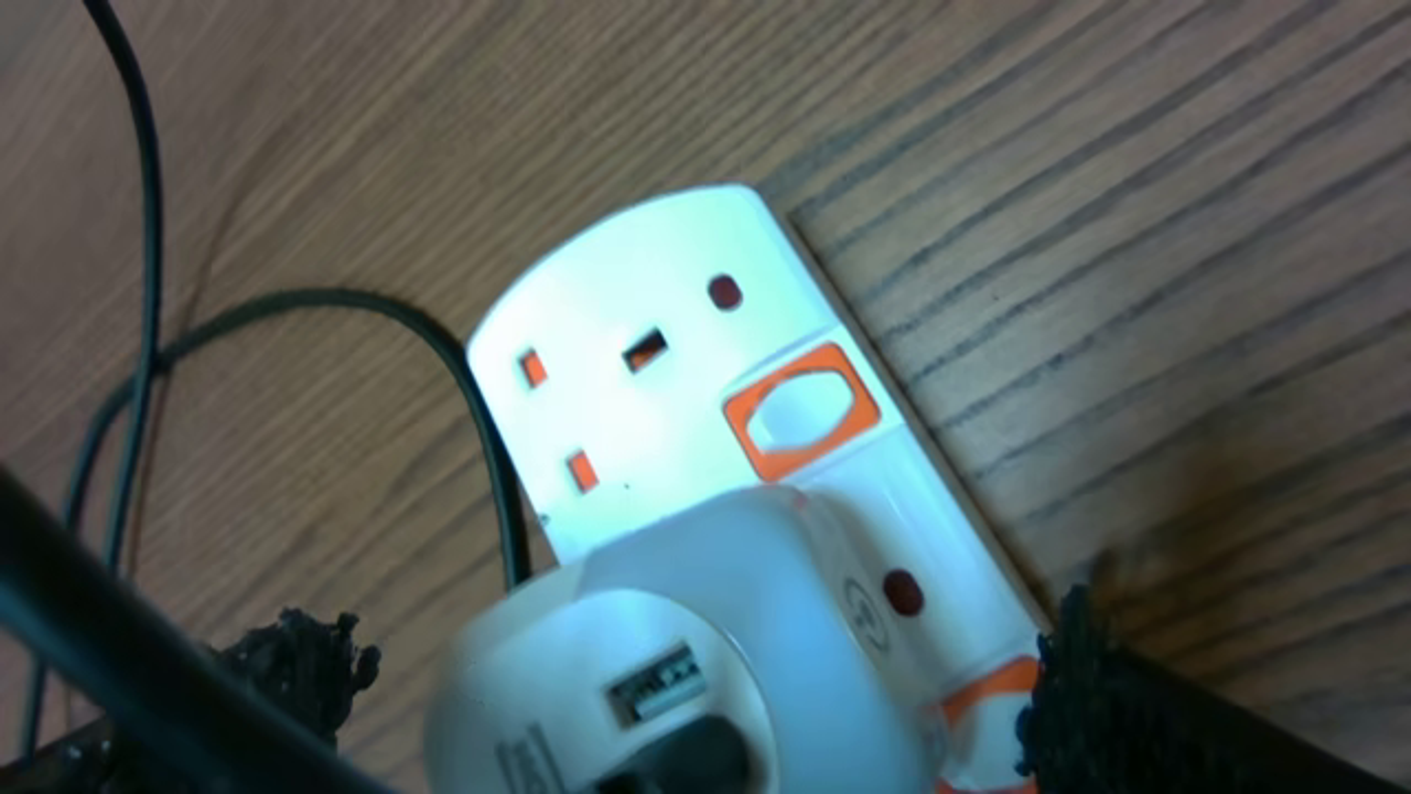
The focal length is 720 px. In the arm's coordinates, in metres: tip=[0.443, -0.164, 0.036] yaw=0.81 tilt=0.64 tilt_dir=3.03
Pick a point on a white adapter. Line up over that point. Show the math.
White adapter: at (640, 660)
Spot straight below the gripper: (697, 656)
Offset right in the picture ≈ -0.001 m
Offset up in the picture ≈ 0.003 m
Picture right, in the arm's axes = (cos(yaw), sin(yaw)) = (cos(0.81), sin(0.81)) = (0.689, 0.724)
Picture up, in the arm's axes = (-sin(yaw), cos(yaw)) = (-0.724, 0.689)
Move = offset right × picture right + offset up × picture up = -0.001 × (0.689, 0.724) + 0.003 × (-0.724, 0.689) = (-0.003, 0.001) m
New position = tip + move = (0.443, -0.164) + (-0.003, 0.001) = (0.440, -0.163) m
Length of the move = √((-0.003)² + 0.001²) = 0.003 m
Lined up before moving (within 0.02 m)? 0.003 < 0.02, so yes
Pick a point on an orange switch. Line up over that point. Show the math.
Orange switch: at (796, 420)
Spot straight below the gripper: (697, 656)
Offset right in the picture ≈ 0.007 m
Offset up in the picture ≈ 0.032 m
Picture right, in the arm's axes = (cos(yaw), sin(yaw)) = (cos(0.81), sin(0.81)) = (0.689, 0.724)
Picture up, in the arm's axes = (-sin(yaw), cos(yaw)) = (-0.724, 0.689)
Move = offset right × picture right + offset up × picture up = 0.007 × (0.689, 0.724) + 0.032 × (-0.724, 0.689) = (-0.018, 0.027) m
New position = tip + move = (0.443, -0.164) + (-0.018, 0.027) = (0.425, -0.137) m
Length of the move = √((-0.018)² + 0.027²) = 0.032 m
Lined up before moving (within 0.02 m)? 0.032 ≥ 0.02, so no
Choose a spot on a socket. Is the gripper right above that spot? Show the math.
Socket: at (660, 263)
Spot straight below the gripper: (697, 656)
Offset right in the picture ≈ -0.018 m
Offset up in the picture ≈ 0.061 m
Picture right, in the arm's axes = (cos(yaw), sin(yaw)) = (cos(0.81), sin(0.81)) = (0.689, 0.724)
Picture up, in the arm's axes = (-sin(yaw), cos(yaw)) = (-0.724, 0.689)
Move = offset right × picture right + offset up × picture up = -0.018 × (0.689, 0.724) + 0.061 × (-0.724, 0.689) = (-0.057, 0.029) m
New position = tip + move = (0.443, -0.164) + (-0.057, 0.029) = (0.386, -0.135) m
Length of the move = √((-0.057)² + 0.029²) = 0.064 m
Lined up (within 0.02 m)? 0.064 ≥ 0.02, so no
